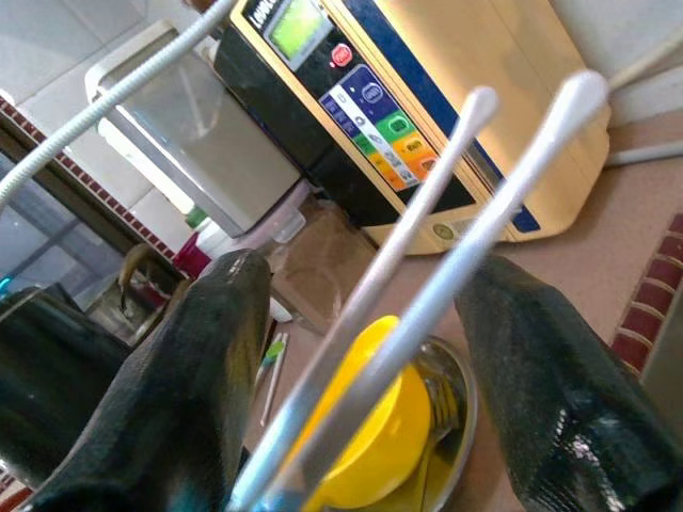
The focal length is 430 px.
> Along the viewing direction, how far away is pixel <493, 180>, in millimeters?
It's about 293 mm away.
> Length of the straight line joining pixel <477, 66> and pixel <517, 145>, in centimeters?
Just about 5.7 cm.
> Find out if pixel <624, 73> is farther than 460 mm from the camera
No.
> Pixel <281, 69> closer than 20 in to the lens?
Yes.
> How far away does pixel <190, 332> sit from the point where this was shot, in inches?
Estimated at 2.5 in.
